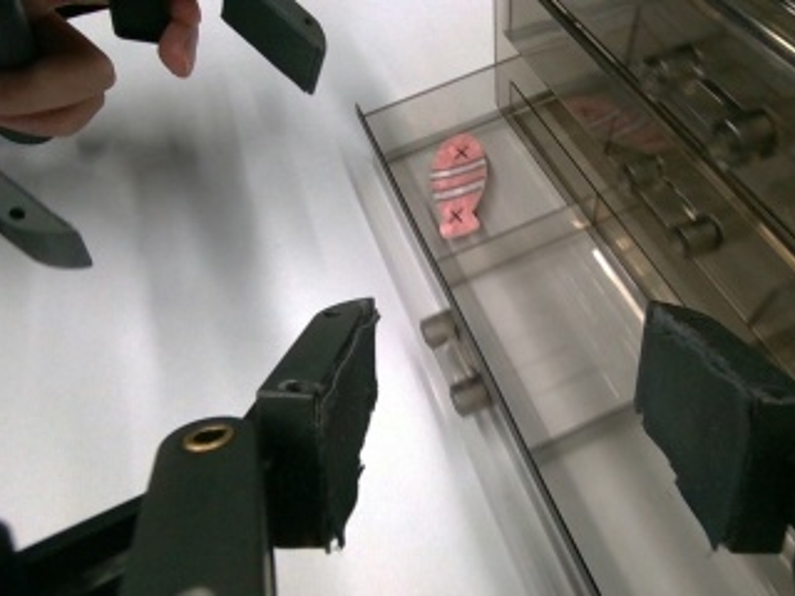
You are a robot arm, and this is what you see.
Can you estimate how wide the pink fish-shaped clip at (460, 162) actually is? Answer: 23 mm.
